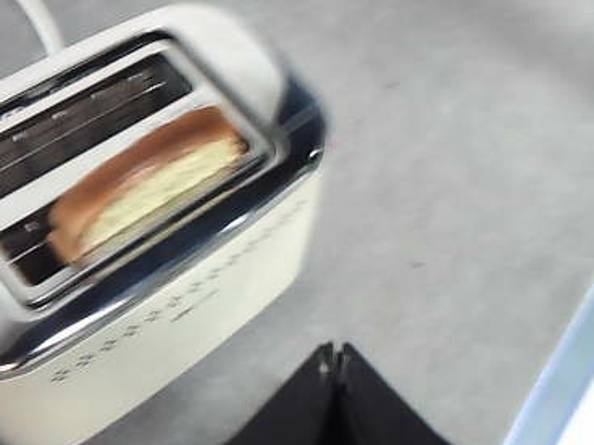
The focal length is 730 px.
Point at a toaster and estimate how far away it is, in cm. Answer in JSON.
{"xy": [129, 347], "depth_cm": 40.4}
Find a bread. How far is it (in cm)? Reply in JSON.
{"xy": [146, 178], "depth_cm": 38.1}
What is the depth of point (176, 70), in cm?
44.7
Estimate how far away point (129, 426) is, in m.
0.504
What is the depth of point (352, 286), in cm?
58.1
